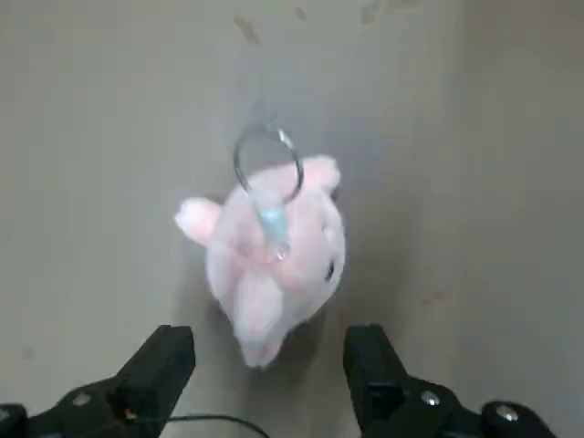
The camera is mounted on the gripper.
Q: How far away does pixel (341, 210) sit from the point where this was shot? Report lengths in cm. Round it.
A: Looks like 23 cm.
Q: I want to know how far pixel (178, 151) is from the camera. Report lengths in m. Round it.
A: Maybe 0.22 m.
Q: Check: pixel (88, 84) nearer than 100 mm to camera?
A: no
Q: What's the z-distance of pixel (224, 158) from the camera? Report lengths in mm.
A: Around 224 mm.
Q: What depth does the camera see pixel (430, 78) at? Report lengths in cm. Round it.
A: Roughly 23 cm from the viewpoint.
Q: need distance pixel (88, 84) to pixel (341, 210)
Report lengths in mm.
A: I get 179 mm.
